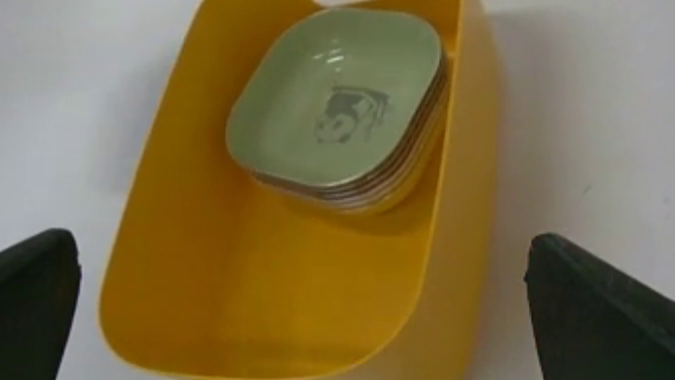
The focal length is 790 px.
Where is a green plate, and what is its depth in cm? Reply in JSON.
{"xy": [326, 107], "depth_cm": 57.3}
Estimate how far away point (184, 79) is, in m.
0.54
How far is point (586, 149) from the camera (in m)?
0.50
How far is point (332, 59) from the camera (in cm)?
58.6
